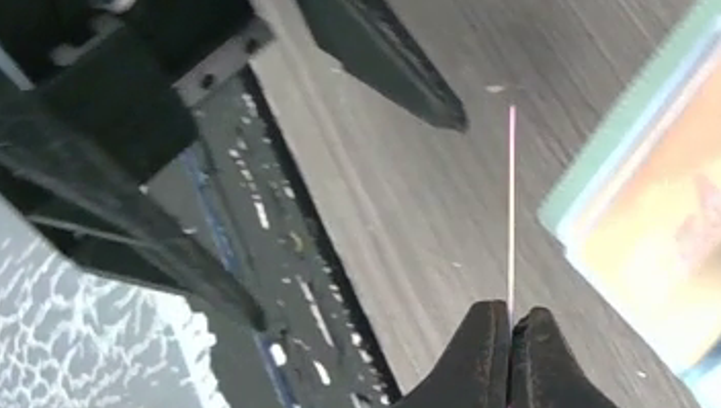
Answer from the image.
[request] Along the viewing direction, how far away is pixel (607, 44) in centimetres?
[reply] 30.3
[request] Along the viewing direction, how far away is pixel (306, 327) in centimetres?
[reply] 42.8
[request] Along the viewing direction, how far away is pixel (211, 83) in centimetres?
[reply] 31.6
[request] Along the viewing direction, how far away is pixel (494, 261) in centimetres?
[reply] 34.0
